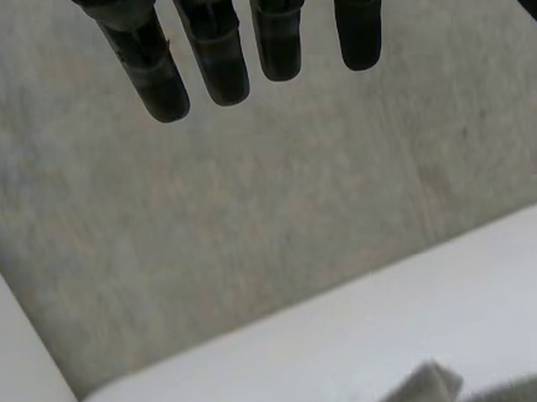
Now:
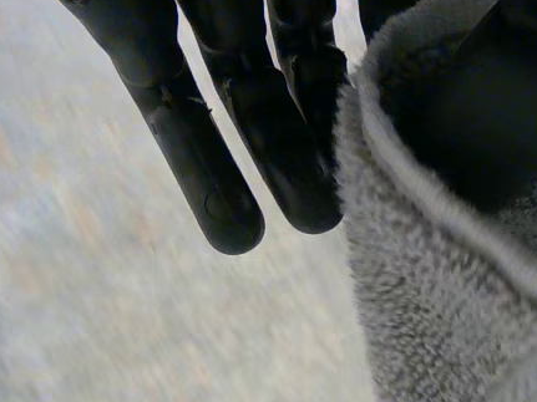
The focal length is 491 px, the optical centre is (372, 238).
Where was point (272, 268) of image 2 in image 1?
[299, 102]
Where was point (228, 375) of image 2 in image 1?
[245, 199]
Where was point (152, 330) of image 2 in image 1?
[177, 144]
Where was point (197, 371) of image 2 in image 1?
[216, 191]
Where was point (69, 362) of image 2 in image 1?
[97, 161]
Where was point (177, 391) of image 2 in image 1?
[196, 206]
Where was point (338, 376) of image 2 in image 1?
[349, 219]
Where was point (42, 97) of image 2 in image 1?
out of view
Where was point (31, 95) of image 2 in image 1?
out of view
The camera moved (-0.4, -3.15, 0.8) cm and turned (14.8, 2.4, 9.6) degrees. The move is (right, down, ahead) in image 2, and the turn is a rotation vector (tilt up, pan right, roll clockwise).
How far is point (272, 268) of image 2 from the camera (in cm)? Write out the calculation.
Match in image 1: (299, 102)
Lens distortion: small
With the camera's turn undone = (299, 102) rotated by (-14.8, -2.4, -9.6) degrees = (270, 246)
Disparity in y = 246 − 268 = -22 px
Pixels from centre = 246 − 238 = 8 px
Depth = (focal length × move down − pixels from centre × move ahead) / disparity = (491 × (-3.15) − 8 × 0.8) / (-22) = (-1546.65 − 6.4) / (-22) = -1553.05 / (-22) = 70.6 cm
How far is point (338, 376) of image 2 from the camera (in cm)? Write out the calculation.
Match in image 1: (349, 219)
Lens distortion: small
With the camera's turn undone = (349, 219) rotated by (-14.8, -2.4, -9.6) degrees = (335, 353)
Disparity in y = 353 − 376 = -23 px
Pixels from centre = 353 − 238 = 115 px
Depth = (focal length × move down − pixels from centre × move ahead) / disparity = (491 × (-3.15) − 115 × 0.8) / (-23) = (-1546.65 − 92) / (-23) = -1638.65 / (-23) = 71.2 cm
